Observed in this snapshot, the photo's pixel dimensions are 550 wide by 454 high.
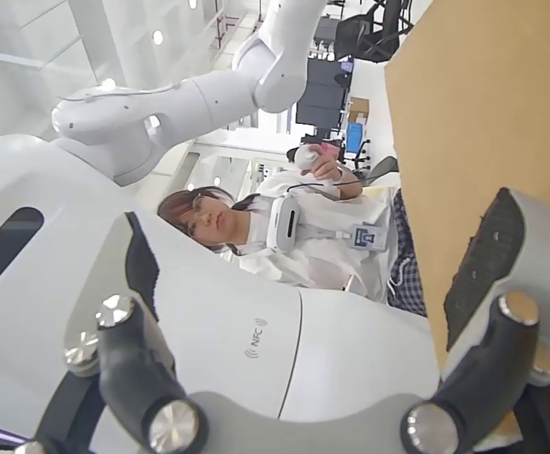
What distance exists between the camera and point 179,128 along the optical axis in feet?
1.773

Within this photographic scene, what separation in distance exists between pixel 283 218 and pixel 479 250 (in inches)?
34.62

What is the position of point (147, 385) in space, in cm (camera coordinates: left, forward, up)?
(2.4, 7.0, -3.0)

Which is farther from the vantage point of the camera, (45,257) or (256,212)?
(256,212)

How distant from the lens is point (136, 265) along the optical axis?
0.342ft

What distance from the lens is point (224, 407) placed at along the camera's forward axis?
0.213 ft

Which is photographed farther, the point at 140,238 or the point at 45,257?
the point at 45,257

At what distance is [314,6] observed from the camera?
44.6cm

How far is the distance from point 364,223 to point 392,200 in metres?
0.115

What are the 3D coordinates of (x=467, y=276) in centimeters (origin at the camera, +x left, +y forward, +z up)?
(-5.1, 8.7, -1.4)

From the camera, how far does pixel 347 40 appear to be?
2422mm

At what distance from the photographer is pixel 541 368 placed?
6.8 centimetres

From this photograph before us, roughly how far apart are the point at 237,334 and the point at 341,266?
2.240 feet

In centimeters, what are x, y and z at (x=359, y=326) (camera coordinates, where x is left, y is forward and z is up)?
(-9.0, 37.0, -10.7)

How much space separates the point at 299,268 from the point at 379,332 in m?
0.645

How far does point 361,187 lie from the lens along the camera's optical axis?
105.7 cm

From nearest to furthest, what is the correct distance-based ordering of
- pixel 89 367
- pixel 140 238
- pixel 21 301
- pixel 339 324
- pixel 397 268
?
pixel 89 367 → pixel 140 238 → pixel 21 301 → pixel 339 324 → pixel 397 268

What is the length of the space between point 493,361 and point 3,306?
0.330 meters

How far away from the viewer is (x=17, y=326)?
0.279 m

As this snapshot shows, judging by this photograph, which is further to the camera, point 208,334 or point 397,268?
point 397,268

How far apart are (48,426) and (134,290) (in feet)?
0.110

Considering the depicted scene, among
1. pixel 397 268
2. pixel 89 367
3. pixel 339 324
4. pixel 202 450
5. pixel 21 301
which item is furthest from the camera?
pixel 397 268

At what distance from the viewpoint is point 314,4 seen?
1.455 ft
